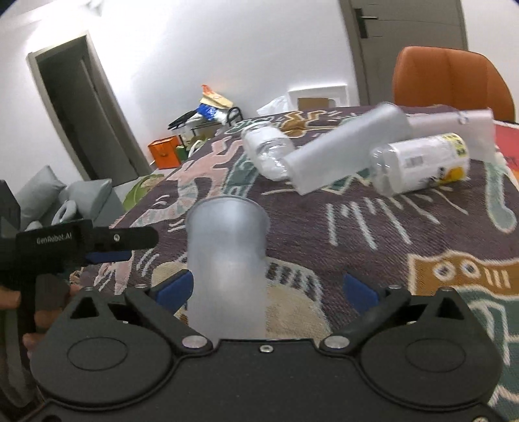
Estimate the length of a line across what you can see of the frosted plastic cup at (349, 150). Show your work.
Physical size ≈ 6.6 cm
Edges: (336, 127), (361, 170)
Size in pixels = √((361 − 336)² + (170 − 127)²) = 50 px
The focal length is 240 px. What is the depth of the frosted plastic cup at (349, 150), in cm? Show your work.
Depth = focal length × physical size ÷ size in pixels = 240 × 6.6 ÷ 50 = 31.7 cm
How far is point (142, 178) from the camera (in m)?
2.69
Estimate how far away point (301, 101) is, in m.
1.66
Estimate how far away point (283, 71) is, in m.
1.57
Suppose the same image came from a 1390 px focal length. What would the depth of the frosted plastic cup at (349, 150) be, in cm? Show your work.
Depth = focal length × physical size ÷ size in pixels = 1390 × 6.6 ÷ 50 = 183.5 cm
